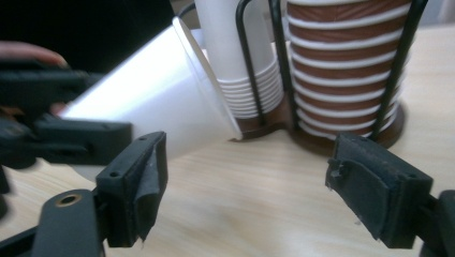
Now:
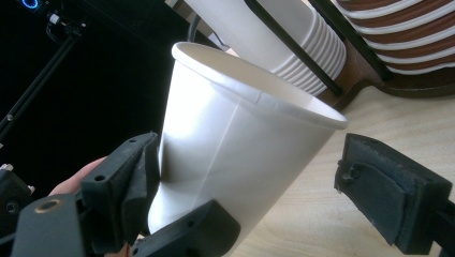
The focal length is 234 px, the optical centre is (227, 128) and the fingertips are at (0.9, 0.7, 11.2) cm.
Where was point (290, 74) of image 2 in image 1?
[235, 91]
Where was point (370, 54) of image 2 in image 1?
[294, 107]
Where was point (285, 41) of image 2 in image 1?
[247, 64]
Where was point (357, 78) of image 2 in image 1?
[279, 120]
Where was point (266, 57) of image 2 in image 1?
[227, 68]
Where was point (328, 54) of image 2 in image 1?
[270, 92]
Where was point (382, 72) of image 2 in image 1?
[295, 123]
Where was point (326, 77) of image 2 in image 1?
[260, 108]
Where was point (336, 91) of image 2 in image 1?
[261, 122]
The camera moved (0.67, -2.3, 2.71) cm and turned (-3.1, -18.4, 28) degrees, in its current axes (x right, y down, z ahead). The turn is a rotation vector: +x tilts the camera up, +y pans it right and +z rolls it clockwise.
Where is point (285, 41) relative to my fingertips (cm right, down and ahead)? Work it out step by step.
In image 1: (247, 64)
Lens distortion: small
Without the rotation = (247, 64) rotated by (3.1, 18.4, -28) degrees = (286, 25)
Parallax in y = 25 - 41 = -16 px
Pixels from centre = 25 - 128 = -103 px
Depth = (focal length · move down - pixels from centre · move ahead) / parallax = (234 · (-2.3) - (-103) · 2.71) / (-16) = (-538.2 - (-279.13)) / (-16) = -259.07 / (-16) = 16.2 cm
Right of the camera = (x - centre x) · depth / focal length = (285 - 227) · 16.2 / 234 = 4.0 cm
Down from the camera = (y - centre y) · depth / focal length = (41 - 128) · 16.2 / 234 = -6.0 cm
From the fingertips = (right, down, depth) - fingertips = (4.0, -6.0, 16.2) - (0.9, 0.7, 11.2) = (3.1, -6.7, 5.0) cm
Between the fingers? no
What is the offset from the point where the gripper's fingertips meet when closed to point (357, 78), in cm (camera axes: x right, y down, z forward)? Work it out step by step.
In image 1: (279, 120)
Lens distortion: small
Without the rotation = (279, 120) rotated by (3.1, 18.4, -28) degrees = (349, 59)
Parallax in y = 59 - 78 = -19 px
Pixels from centre = 59 - 128 = -69 px
Depth = (focal length · move down - pixels from centre · move ahead) / parallax = (234 · (-2.3) - (-69) · 2.71) / (-19) = (-538.2 - (-186.99)) / (-19) = -351.21 / (-19) = 18.5 cm
Right of the camera = (x - centre x) · depth / focal length = (357 - 227) · 18.5 / 234 = 10.3 cm
Down from the camera = (y - centre y) · depth / focal length = (78 - 128) · 18.5 / 234 = -4.0 cm
From the fingertips = (right, down, depth) - fingertips = (10.3, -4.0, 18.5) - (0.9, 0.7, 11.2) = (9.4, -4.7, 7.3) cm
Between the fingers? no
